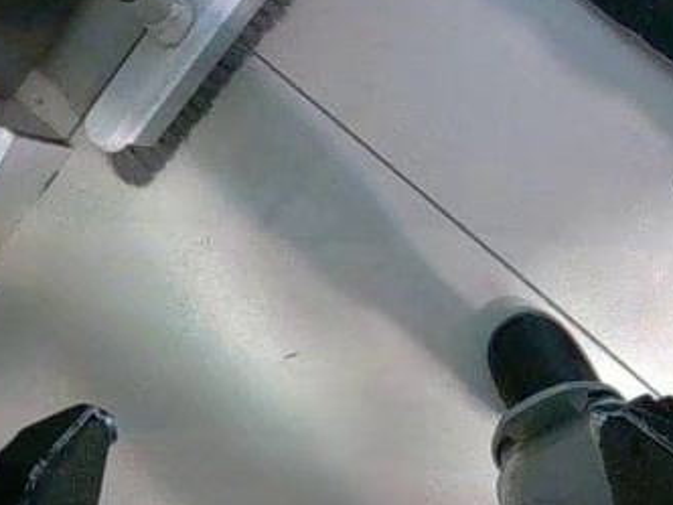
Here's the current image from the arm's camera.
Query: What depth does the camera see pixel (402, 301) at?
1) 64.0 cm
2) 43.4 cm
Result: 1
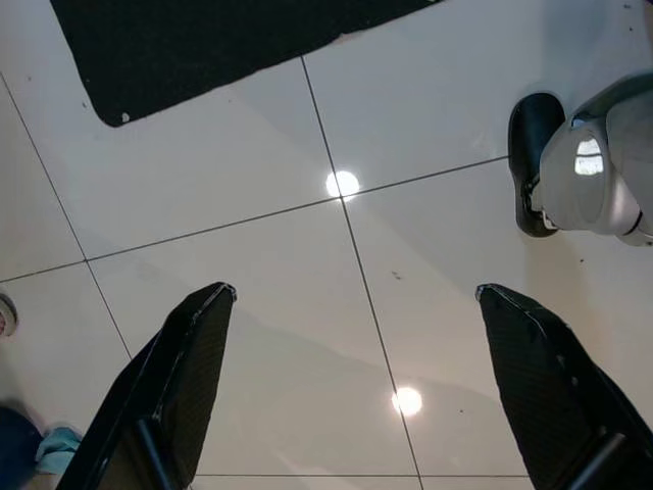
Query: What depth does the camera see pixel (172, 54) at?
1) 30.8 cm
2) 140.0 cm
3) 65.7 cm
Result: 3
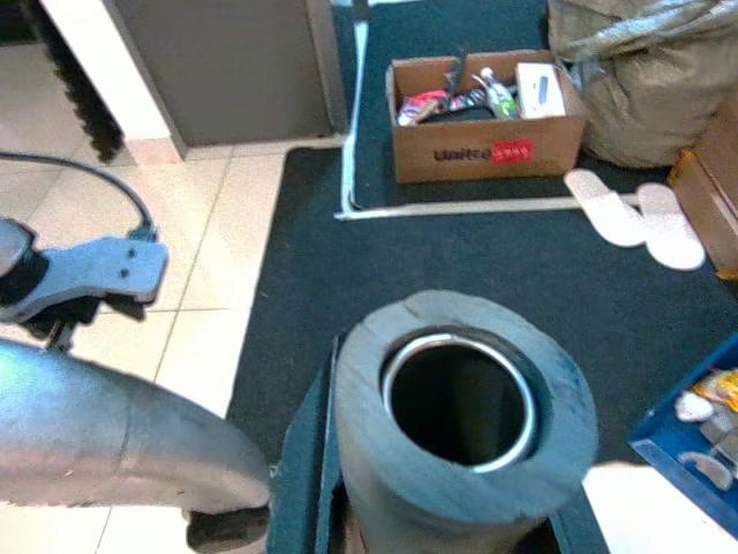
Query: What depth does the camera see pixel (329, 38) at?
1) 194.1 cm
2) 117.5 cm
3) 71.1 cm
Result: 2
